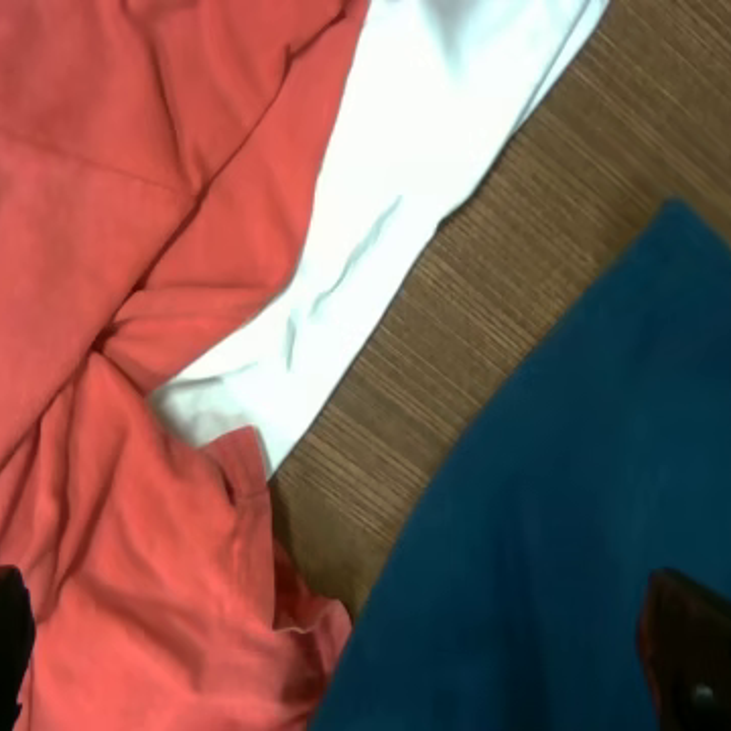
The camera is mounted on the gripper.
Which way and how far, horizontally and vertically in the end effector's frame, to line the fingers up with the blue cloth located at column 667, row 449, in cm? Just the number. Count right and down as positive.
(13.3, 7.4)
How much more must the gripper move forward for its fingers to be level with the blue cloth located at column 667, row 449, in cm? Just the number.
15.3
